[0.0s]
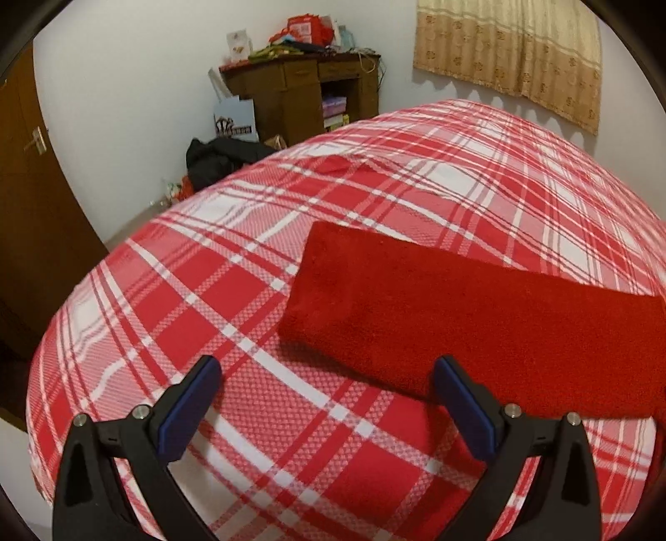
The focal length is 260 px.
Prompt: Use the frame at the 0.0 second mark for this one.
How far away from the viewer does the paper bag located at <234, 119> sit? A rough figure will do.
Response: 130 cm

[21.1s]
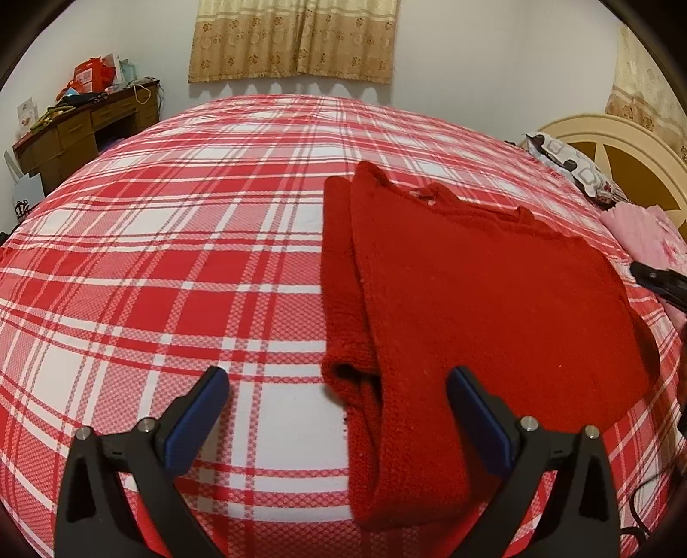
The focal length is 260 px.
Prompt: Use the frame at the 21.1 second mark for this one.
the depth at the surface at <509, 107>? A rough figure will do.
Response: 131 cm

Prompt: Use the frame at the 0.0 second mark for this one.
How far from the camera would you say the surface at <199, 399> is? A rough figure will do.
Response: 8 cm

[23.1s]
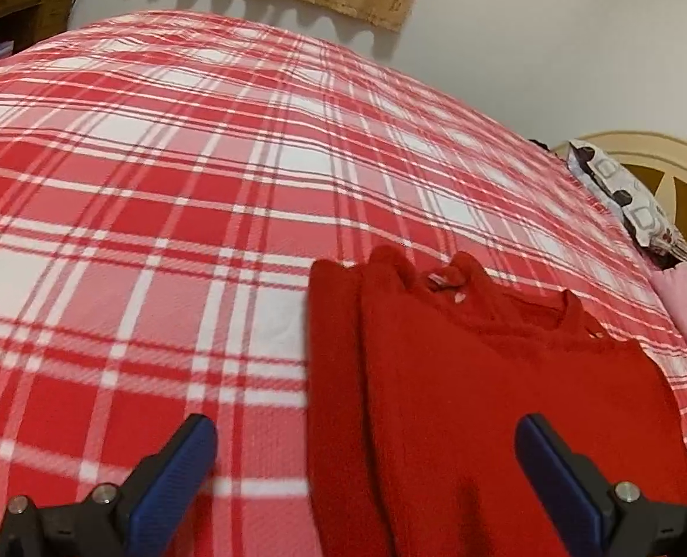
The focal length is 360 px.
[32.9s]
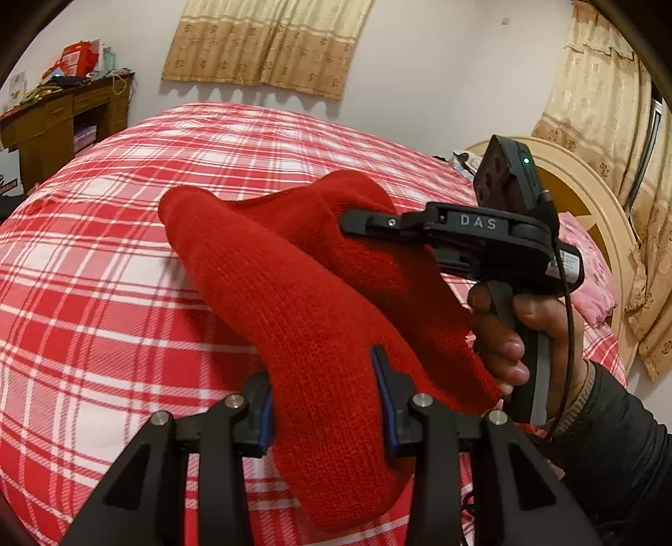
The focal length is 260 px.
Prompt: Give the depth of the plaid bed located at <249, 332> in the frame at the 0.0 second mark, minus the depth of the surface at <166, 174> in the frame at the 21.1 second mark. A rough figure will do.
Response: -12 cm

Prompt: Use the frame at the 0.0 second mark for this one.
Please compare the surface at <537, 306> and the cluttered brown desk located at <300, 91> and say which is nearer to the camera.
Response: the surface at <537, 306>

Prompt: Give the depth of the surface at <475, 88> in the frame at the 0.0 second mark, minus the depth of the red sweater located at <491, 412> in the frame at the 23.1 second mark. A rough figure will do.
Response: 106 cm

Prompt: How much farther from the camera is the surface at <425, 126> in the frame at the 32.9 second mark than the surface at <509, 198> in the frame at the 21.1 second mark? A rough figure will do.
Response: 158 cm

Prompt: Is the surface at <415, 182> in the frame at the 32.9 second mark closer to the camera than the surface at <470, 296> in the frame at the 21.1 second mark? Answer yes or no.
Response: no

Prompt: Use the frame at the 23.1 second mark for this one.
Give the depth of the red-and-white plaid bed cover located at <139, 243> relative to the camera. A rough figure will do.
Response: 17 cm

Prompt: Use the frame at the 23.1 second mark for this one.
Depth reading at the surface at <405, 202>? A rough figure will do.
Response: 32 cm

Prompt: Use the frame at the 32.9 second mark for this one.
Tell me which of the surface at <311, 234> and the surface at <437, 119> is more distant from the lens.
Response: the surface at <437, 119>

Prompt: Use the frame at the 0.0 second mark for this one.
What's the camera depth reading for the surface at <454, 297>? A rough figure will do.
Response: 14 cm

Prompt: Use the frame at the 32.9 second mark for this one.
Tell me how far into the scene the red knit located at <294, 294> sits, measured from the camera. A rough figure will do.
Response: 11 cm

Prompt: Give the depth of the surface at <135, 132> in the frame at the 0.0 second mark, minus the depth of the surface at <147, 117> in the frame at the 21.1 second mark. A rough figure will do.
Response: -29 cm

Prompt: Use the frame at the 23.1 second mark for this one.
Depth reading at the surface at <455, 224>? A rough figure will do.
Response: 33 cm

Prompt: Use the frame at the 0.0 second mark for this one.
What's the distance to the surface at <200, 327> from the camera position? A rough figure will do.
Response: 13 cm

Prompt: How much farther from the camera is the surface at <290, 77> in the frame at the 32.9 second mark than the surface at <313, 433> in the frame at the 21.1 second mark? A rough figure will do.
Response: 137 cm

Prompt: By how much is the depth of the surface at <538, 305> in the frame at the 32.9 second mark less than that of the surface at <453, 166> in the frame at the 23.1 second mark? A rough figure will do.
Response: 34 cm

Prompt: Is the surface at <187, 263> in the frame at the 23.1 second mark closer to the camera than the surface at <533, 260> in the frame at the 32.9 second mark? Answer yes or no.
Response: no

